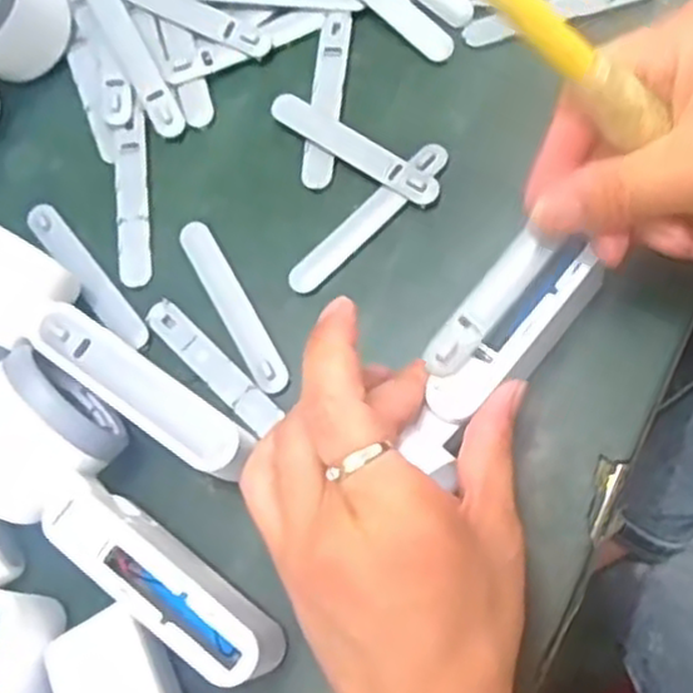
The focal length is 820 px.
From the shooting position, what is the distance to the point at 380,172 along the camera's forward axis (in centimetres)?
38.9

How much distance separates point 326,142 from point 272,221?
0.045 meters

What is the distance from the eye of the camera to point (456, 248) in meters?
0.383

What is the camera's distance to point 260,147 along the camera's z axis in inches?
16.35

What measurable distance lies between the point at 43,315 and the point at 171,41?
159 millimetres

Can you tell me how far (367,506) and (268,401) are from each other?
0.418 ft

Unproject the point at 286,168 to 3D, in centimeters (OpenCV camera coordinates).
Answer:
(-2.7, -8.5, 40.9)

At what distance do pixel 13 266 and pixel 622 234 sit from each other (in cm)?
25.6

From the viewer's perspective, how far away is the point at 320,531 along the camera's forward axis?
0.860ft

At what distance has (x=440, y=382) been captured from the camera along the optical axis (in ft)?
1.023

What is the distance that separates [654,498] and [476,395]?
0.634ft

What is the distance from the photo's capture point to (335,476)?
0.255 metres

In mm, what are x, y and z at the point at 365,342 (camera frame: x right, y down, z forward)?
(9, -1, 378)

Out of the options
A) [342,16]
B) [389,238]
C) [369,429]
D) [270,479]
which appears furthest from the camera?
[342,16]

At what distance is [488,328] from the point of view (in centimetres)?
30.8

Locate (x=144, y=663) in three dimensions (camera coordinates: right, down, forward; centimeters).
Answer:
(-8.0, 12.7, 33.1)

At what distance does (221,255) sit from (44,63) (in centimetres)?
14.5

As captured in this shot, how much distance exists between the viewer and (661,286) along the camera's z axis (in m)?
0.339

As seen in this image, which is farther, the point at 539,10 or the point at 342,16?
the point at 342,16

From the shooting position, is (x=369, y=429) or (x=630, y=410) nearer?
(x=369, y=429)

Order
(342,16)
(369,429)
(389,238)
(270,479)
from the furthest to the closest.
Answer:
(342,16) → (389,238) → (270,479) → (369,429)

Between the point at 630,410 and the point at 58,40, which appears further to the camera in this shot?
the point at 58,40

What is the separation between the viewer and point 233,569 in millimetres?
353
